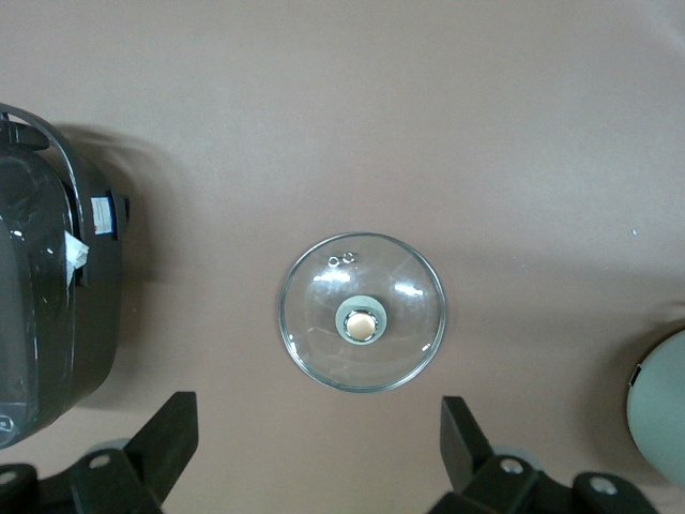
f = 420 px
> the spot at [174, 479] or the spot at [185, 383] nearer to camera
The spot at [174, 479]
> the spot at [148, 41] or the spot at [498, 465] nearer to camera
The spot at [498, 465]
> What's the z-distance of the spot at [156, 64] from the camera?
0.567 meters
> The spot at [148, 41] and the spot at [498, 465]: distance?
0.656 meters
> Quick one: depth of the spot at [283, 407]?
0.635 meters
